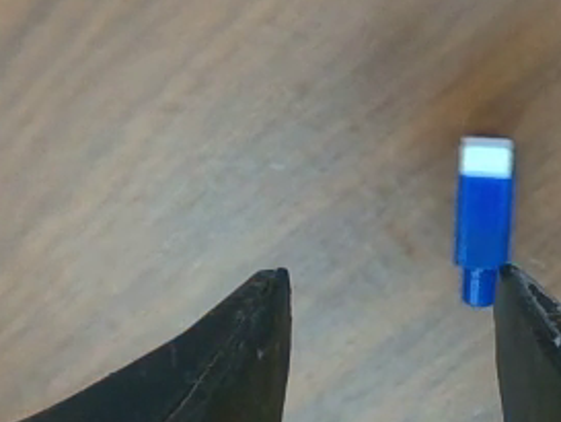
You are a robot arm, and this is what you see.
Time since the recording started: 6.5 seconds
(1) How wide is the item seen at (481, 211) where the fingers would close on it? (Unit: mm)
Solution: 13
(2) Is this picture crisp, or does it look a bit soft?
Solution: It looks rather soft and blurry, with little fine detail.
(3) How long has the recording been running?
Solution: The recording has been running for 6.5 seconds.
(4) The length of the item seen at (481, 211) is what? (Unit: mm)
Solution: 41
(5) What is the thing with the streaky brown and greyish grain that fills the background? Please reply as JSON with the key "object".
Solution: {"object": "wood-look surface"}
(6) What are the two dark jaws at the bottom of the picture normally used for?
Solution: They are gripper fingers, normally used for grasping and holding objects.
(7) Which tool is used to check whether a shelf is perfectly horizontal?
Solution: A spirit level
